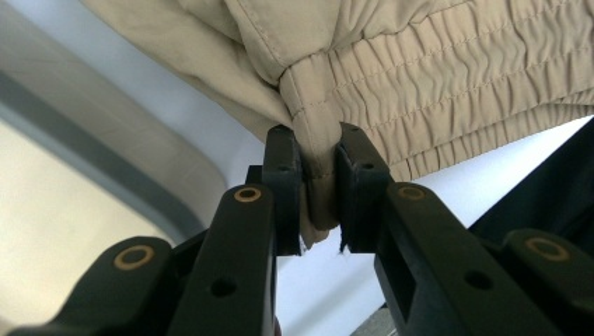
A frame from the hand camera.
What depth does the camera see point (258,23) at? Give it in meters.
0.102
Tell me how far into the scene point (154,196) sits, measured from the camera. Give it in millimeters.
108
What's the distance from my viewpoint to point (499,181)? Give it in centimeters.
19.6
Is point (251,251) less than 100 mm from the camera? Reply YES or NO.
YES
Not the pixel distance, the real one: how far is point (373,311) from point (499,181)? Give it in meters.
0.125
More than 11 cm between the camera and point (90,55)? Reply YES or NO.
YES
